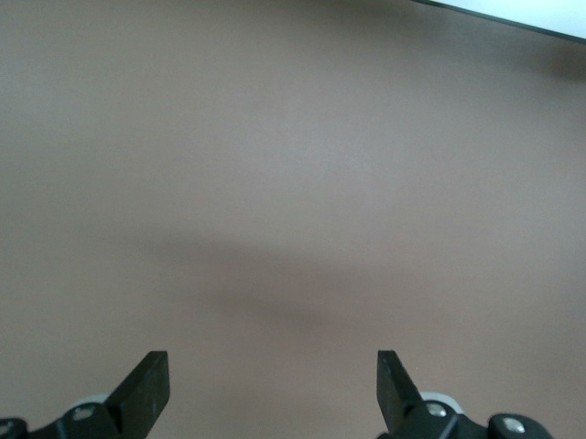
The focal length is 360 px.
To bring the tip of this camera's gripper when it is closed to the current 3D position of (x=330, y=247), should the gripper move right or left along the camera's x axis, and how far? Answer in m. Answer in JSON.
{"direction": "right", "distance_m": 0.062}

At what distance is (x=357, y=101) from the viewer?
1.709 feet

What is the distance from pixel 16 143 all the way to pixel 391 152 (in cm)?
55.1

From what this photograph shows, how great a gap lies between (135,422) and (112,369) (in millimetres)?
506

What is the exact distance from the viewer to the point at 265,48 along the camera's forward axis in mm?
512

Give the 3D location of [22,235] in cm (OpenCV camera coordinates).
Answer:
(-40.8, 1.8, 52.5)

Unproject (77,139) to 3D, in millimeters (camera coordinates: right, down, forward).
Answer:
(-321, -123, 516)

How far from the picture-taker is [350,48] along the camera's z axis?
1.691ft

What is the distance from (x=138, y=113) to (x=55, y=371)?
1.359ft

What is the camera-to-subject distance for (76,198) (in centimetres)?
52.3

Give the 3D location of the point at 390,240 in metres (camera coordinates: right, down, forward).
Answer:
(0.143, 0.025, 0.537)

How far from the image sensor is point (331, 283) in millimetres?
540

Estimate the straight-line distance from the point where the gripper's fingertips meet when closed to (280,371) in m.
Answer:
0.419

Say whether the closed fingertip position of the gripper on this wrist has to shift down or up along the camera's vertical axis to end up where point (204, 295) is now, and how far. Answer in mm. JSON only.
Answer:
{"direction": "down", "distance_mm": 48}

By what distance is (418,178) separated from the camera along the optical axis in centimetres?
53.1

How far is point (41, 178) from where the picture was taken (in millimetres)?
519

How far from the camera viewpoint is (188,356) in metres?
0.543

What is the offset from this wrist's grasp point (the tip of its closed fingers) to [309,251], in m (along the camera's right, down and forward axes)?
(0.030, -0.021, 0.371)

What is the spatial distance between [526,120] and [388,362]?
543 mm

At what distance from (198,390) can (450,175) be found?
508 millimetres

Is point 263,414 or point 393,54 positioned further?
point 263,414

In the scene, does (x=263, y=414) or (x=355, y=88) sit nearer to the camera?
(x=355, y=88)

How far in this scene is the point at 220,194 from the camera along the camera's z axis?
52.7 centimetres

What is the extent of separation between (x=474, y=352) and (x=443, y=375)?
0.061 metres
